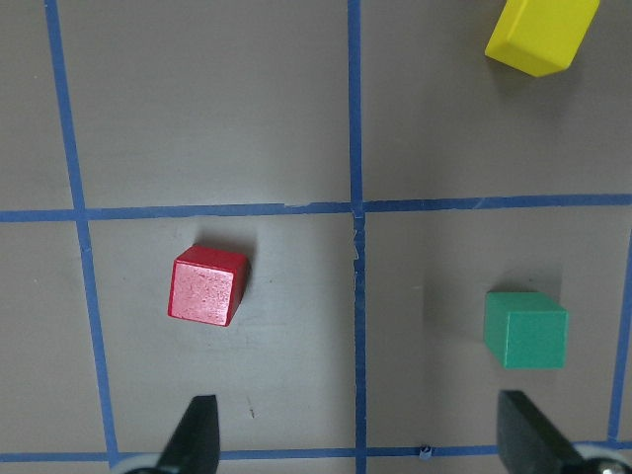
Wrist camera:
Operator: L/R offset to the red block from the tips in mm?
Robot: Left: 98mm
